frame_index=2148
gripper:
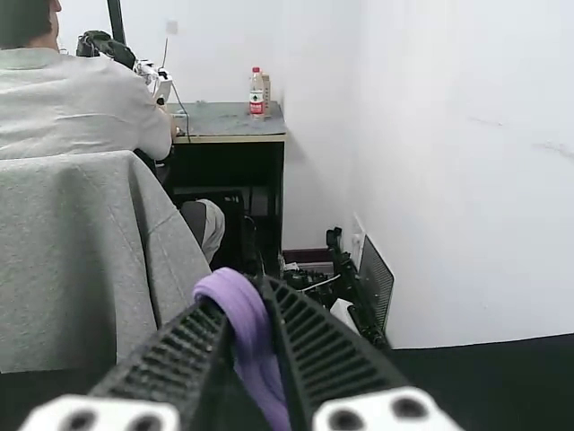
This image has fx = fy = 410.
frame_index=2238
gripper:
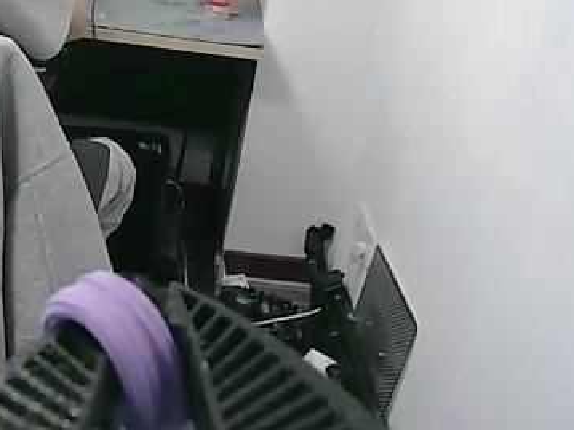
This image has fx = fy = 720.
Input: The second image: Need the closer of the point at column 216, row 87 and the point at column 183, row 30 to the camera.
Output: The point at column 183, row 30
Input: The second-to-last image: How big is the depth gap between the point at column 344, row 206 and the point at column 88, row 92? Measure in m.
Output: 1.01 metres
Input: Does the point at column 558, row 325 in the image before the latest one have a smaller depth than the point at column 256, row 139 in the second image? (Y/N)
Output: Y
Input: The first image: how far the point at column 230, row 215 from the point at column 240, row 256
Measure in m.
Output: 0.22 metres
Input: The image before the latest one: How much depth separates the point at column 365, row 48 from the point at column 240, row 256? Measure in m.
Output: 0.45 metres
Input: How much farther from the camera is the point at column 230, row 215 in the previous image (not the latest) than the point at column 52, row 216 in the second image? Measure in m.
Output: 1.19 metres
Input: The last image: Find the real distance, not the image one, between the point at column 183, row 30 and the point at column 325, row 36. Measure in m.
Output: 0.36 metres
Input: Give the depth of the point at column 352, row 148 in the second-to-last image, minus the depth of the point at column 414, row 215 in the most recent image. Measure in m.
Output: 0.29 metres
